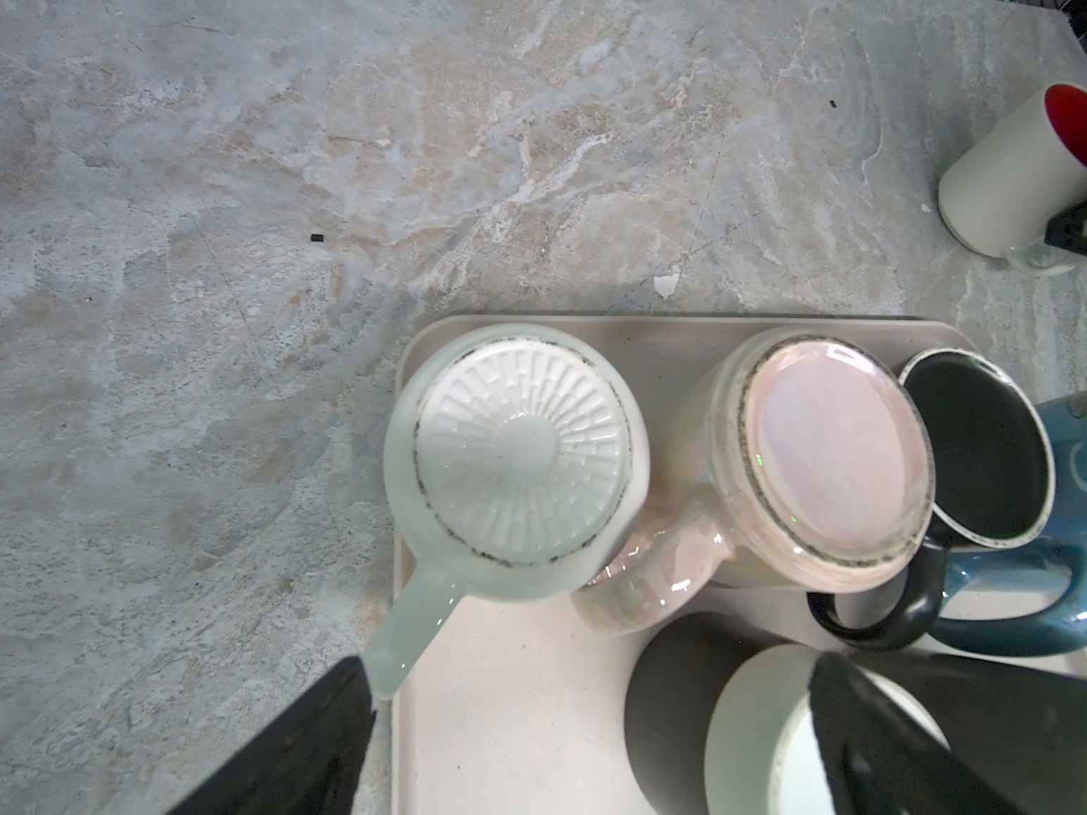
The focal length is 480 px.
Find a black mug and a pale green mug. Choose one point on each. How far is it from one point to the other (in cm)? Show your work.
Black mug: pixel (976, 451), depth: about 19.9 cm
Pale green mug: pixel (521, 459), depth: about 16.1 cm
Gap in the image plane: about 18.6 cm
Depth gap = 19.9 - 16.1 = 3.8 cm
Straight-line distance = sqrt(gap in the image plane^2 + depth gap^2) = sqrt(18.6^2 + 3.8^2) = 19.0 cm
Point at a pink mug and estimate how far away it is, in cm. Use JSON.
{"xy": [830, 451], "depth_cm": 16.1}
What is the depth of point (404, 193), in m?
0.286
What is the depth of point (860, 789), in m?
0.080
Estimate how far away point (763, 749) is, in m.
0.143
